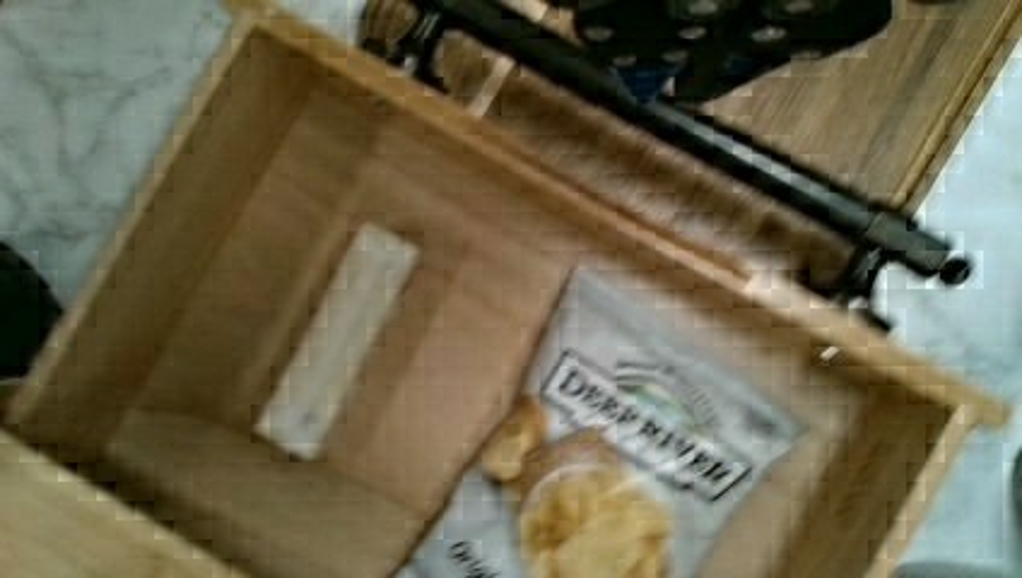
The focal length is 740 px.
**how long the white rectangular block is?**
11.5 cm

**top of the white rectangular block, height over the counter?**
6.2 cm

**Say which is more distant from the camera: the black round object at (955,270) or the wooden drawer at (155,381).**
The wooden drawer

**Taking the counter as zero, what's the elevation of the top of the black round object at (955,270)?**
8.5 cm

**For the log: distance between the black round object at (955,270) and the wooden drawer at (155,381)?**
39.6 cm

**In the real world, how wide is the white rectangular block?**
2.8 cm

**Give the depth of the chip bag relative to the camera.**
34.8 cm

